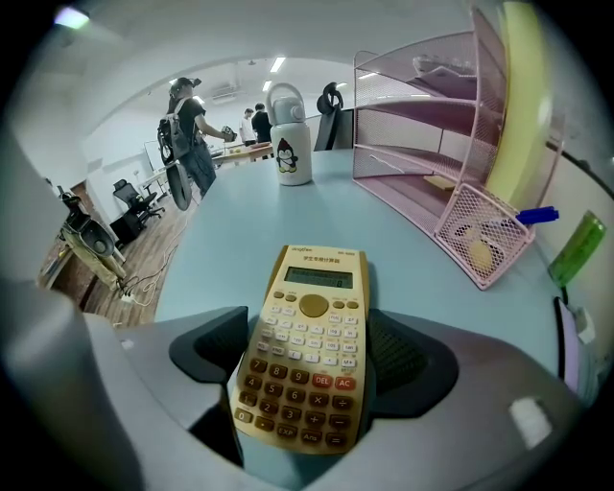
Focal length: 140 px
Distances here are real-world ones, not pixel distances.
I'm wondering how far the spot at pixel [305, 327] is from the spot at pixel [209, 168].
154.3 centimeters
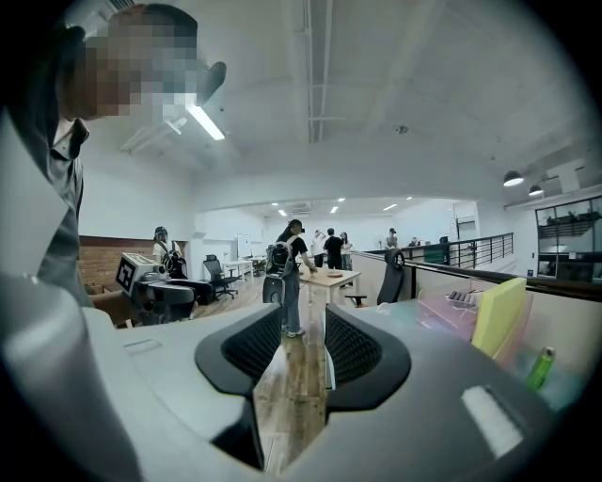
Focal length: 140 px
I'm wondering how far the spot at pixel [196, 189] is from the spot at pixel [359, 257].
395.3 centimeters
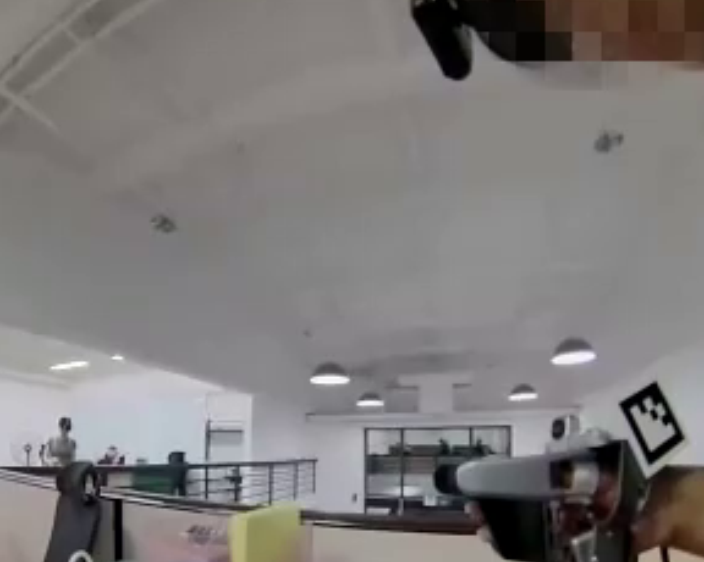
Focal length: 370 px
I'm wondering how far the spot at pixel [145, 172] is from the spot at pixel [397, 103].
204.3 centimeters
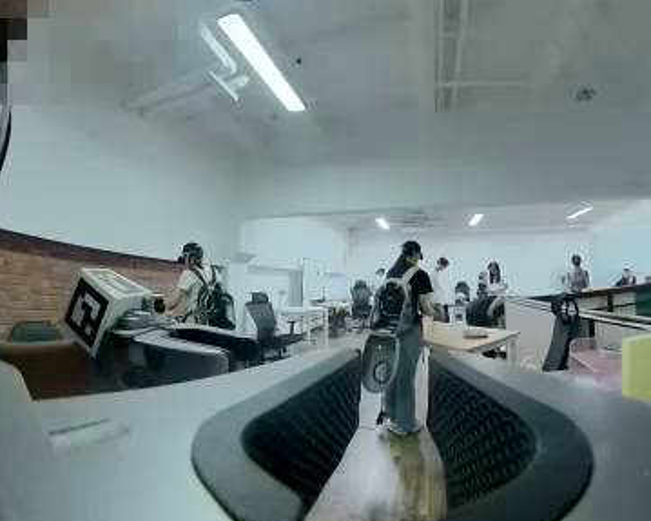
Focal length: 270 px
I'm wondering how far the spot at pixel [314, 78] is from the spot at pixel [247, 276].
297.6 centimeters
